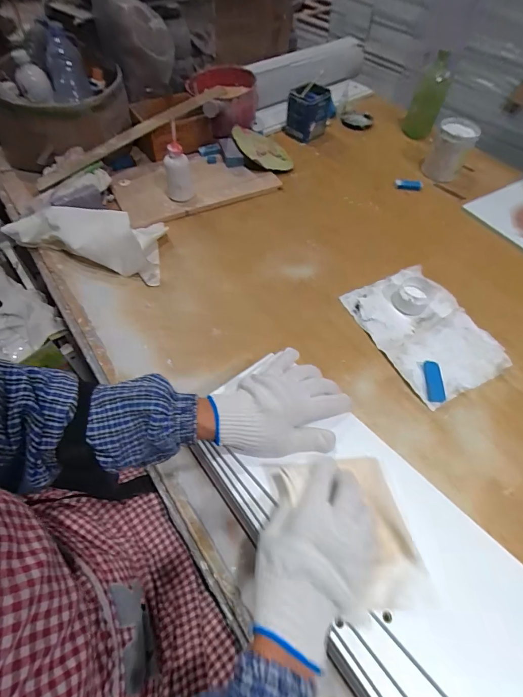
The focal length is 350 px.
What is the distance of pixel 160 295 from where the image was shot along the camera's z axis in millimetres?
698

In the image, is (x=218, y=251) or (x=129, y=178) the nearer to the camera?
(x=218, y=251)

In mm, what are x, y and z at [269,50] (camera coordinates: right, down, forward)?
(27, -1045, 1226)

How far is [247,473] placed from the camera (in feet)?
1.299

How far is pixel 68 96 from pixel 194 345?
2.513 feet

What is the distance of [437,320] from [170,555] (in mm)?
610

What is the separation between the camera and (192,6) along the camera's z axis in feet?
3.399

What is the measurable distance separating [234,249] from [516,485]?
2.175ft

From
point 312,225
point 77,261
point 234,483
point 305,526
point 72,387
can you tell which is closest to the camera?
point 305,526

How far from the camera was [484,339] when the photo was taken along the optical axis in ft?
2.148

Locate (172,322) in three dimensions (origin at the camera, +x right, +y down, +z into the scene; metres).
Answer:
(-0.166, -0.049, 0.655)

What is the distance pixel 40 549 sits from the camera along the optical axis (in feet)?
0.817

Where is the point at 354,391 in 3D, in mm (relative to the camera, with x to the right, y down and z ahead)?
(155, 72, 580)

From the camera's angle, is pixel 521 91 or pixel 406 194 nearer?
pixel 406 194

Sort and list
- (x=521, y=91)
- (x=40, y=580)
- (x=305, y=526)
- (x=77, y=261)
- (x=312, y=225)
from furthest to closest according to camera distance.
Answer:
1. (x=521, y=91)
2. (x=312, y=225)
3. (x=77, y=261)
4. (x=305, y=526)
5. (x=40, y=580)

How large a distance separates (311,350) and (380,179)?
59.8 cm

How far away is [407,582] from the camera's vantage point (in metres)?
0.329

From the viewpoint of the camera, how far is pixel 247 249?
790 millimetres

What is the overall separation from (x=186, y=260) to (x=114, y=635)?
2.051ft

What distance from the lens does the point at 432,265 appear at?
2.542 ft

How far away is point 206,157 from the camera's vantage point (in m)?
1.008

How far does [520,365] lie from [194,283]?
0.629 meters

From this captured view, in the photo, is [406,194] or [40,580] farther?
[406,194]
